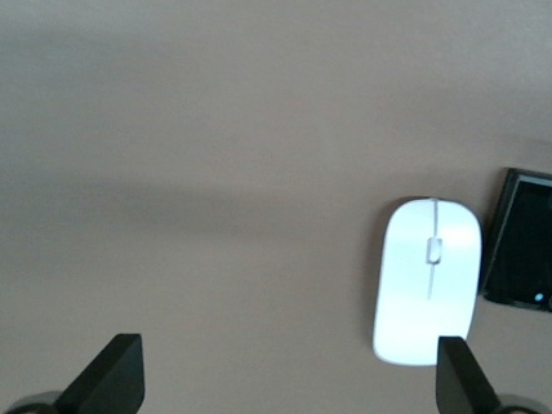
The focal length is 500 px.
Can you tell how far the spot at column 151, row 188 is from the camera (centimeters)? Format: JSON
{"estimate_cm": 30.4}
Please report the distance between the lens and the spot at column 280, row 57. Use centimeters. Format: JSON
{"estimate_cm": 27.3}
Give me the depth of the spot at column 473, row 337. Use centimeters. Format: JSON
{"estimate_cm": 32.3}
